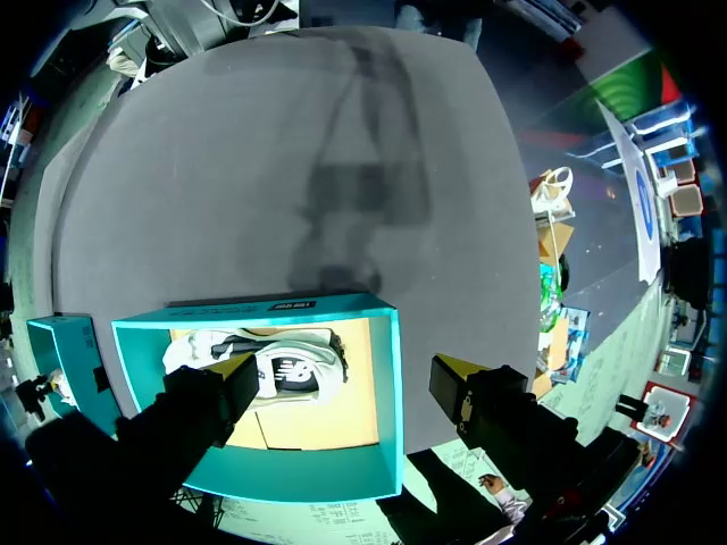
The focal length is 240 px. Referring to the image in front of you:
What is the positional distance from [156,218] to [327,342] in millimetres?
385

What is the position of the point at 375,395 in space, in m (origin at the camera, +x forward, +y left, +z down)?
(0.362, -0.033, 0.206)

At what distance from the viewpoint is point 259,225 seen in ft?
1.139

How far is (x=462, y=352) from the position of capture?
1.270 ft

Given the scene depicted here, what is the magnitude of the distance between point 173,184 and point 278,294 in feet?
0.963

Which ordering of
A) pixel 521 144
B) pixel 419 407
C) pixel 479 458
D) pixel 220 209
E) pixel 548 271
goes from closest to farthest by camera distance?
pixel 220 209 → pixel 419 407 → pixel 548 271 → pixel 479 458 → pixel 521 144

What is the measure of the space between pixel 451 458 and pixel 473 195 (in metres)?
1.784

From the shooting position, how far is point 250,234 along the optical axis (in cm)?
34.6

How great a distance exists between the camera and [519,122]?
1.281m

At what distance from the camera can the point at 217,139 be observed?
33.3 centimetres

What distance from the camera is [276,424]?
0.345m

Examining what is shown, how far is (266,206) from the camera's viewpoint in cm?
34.8

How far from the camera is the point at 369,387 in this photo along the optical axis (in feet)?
1.195

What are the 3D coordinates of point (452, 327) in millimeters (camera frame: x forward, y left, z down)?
(384, -168, 96)

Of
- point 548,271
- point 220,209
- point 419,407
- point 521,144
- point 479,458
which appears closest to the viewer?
point 220,209

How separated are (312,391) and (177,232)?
34.2 centimetres

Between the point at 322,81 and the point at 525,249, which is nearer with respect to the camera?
the point at 322,81

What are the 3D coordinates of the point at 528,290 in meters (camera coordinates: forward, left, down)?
(0.404, -0.360, 0.038)

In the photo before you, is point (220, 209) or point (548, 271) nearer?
point (220, 209)

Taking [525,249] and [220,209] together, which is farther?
[525,249]

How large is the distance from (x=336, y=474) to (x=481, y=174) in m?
0.593

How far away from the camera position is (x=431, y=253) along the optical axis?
14.84 inches

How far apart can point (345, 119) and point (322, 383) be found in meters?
0.407
